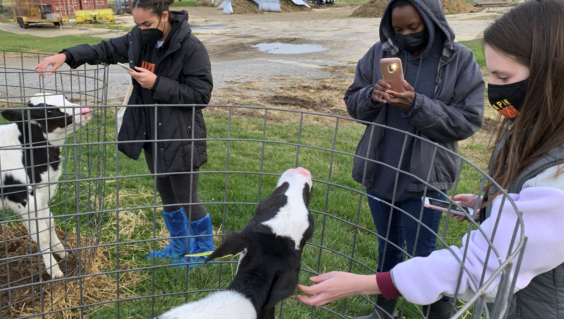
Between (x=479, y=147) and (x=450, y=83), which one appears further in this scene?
(x=479, y=147)

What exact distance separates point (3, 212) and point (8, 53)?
14521 mm

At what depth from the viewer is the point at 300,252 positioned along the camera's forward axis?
2.30 m

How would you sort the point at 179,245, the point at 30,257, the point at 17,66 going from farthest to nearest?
the point at 17,66 → the point at 179,245 → the point at 30,257

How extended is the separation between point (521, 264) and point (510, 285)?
0.09 m

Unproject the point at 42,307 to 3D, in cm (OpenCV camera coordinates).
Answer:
(-152, 94, 289)

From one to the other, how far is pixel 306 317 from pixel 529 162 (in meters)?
2.07

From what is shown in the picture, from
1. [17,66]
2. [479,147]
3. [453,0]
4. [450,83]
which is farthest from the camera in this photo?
[453,0]

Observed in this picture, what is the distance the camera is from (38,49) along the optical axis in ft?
48.8

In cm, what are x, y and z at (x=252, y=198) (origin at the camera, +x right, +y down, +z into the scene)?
(-31, 41, 475)

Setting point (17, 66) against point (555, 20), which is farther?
point (17, 66)

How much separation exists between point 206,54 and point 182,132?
71 centimetres

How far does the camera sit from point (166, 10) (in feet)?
11.7

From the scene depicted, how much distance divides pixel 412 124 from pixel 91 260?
2824 millimetres

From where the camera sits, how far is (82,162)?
5661 millimetres

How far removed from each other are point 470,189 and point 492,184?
140 inches

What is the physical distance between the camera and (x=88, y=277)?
3734 mm

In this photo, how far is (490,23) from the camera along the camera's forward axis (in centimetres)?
183

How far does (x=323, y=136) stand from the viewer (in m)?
7.07

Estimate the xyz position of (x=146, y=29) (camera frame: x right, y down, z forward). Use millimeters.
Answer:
(-1061, -1022, 3537)

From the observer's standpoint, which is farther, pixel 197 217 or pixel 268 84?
pixel 268 84

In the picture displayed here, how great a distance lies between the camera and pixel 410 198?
115 inches

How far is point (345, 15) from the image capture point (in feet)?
97.5
